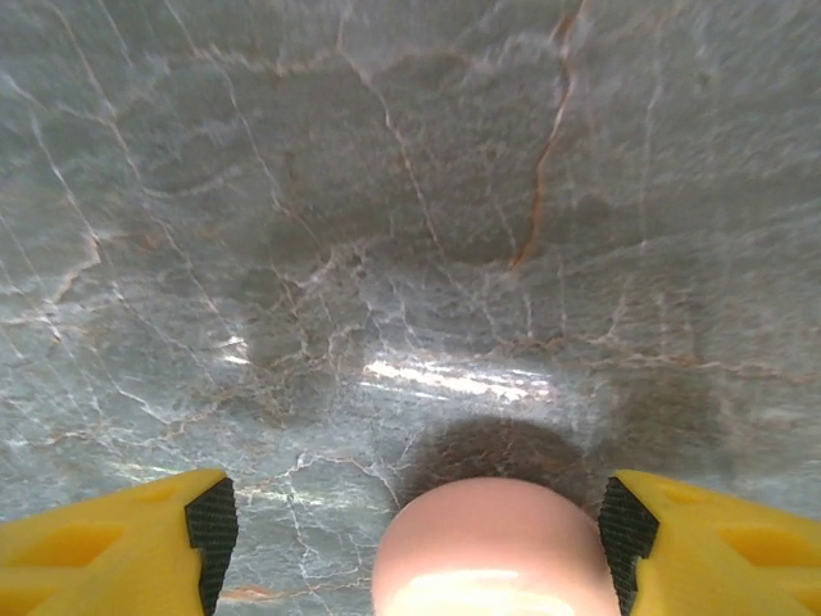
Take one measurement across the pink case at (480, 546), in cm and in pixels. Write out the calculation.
True size: about 4.1 cm
Opposite edges: (380, 546), (602, 546)
Size in pixels = 602 - 380 = 222 px
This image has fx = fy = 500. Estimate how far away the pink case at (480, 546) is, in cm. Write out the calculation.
Distance from the camera = focal length * true size / size in pixels = 500 * 4.1 / 222 = 9.2 cm
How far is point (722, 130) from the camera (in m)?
0.072
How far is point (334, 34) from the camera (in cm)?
7.3
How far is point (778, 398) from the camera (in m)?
0.088
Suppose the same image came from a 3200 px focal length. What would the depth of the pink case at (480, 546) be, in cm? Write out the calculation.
Distance from the camera = focal length * true size / size in pixels = 3200 * 4.1 / 222 = 59.1 cm
